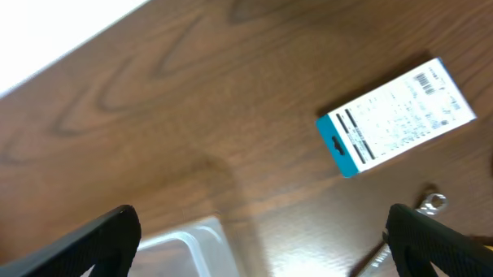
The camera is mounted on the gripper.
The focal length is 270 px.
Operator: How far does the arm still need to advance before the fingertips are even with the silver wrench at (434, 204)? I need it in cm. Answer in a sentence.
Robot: The approach-axis offset between the TCP and the silver wrench at (434, 204) is 16.6 cm.
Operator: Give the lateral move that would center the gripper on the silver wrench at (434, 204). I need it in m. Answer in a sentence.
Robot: For the fingers to line up with the silver wrench at (434, 204), the hand should shift 0.201 m right.
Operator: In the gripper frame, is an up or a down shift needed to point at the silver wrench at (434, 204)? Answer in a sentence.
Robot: To aim directly at the silver wrench at (434, 204), the end effector must shift, in its own frame, down.
